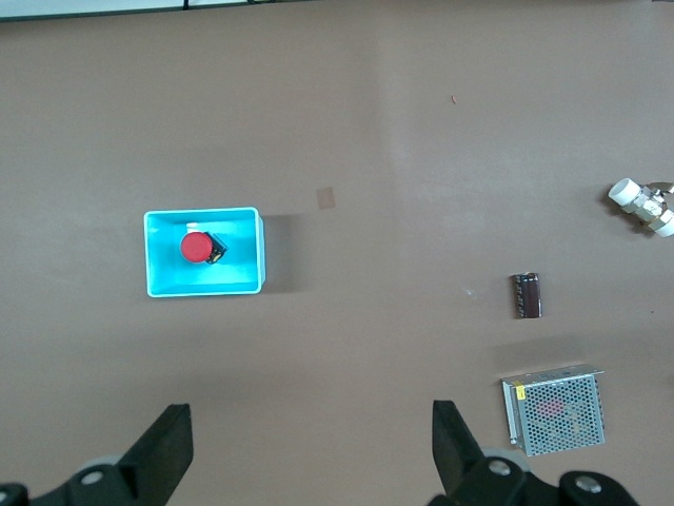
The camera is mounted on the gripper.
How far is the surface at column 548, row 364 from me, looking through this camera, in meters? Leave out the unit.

0.584

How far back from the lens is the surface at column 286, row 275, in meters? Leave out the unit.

0.579

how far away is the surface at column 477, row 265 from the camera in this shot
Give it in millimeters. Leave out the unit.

581

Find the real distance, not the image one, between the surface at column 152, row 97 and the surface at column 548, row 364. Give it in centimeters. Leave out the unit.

68.2

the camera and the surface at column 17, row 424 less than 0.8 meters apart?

Yep

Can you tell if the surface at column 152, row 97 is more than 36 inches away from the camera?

Nope

